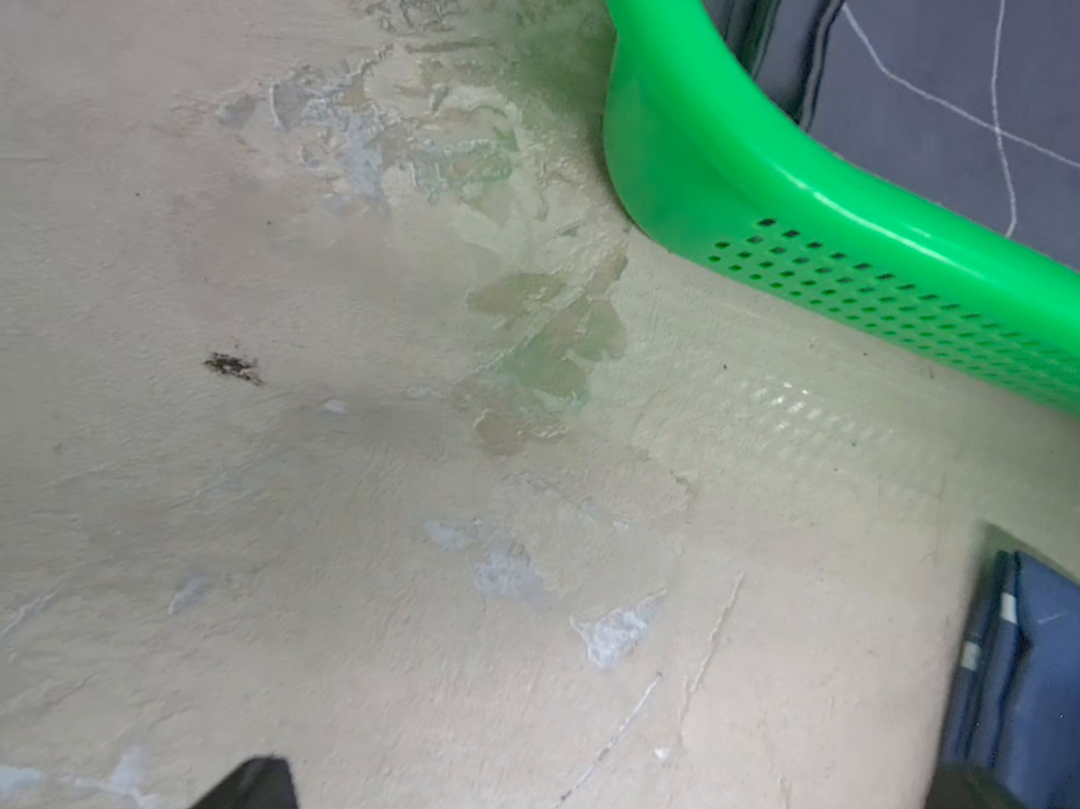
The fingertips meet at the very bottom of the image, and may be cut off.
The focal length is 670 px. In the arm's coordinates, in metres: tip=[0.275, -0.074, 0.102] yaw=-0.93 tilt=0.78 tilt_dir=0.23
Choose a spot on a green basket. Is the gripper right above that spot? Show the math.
Green basket: at (903, 256)
Going straight down, the gripper lands at: (497, 699)
Error right in the picture ≈ 0.054 m
Error up in the picture ≈ 0.083 m
Picture right, in the arm's axes = (cos(yaw), sin(yaw)) = (cos(-0.93), sin(-0.93)) = (0.598, -0.802)
Picture up, in the arm's axes = (-sin(yaw), cos(yaw)) = (0.802, 0.598)
Move = error right × picture right + error up × picture up = 0.054 × (0.598, -0.802) + 0.083 × (0.802, 0.598) = (0.099, 0.006) m
Goal = tip + move = (0.275, -0.074) + (0.099, 0.006) = (0.374, -0.068) m
Length of the move = √(0.099² + 0.006²) = 0.099 m
Lined up (within 0.02 m)? 0.099 ≥ 0.02, so no
